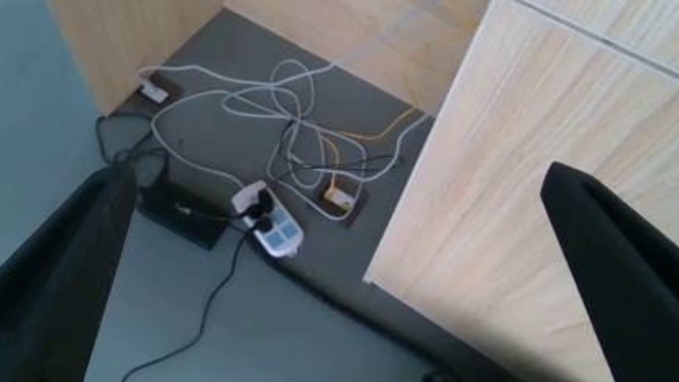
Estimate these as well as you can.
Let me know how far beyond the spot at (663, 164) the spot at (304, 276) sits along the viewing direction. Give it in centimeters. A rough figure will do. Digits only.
55

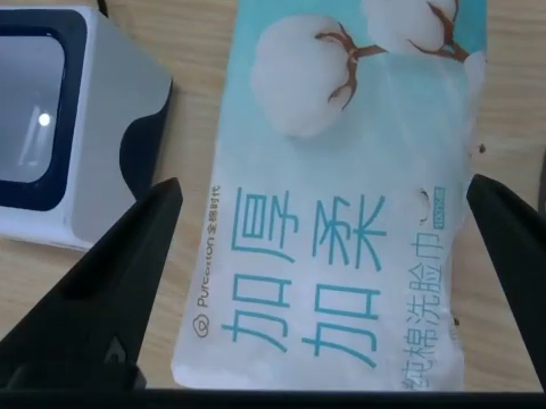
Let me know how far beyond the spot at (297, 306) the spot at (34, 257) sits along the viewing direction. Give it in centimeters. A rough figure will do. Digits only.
11

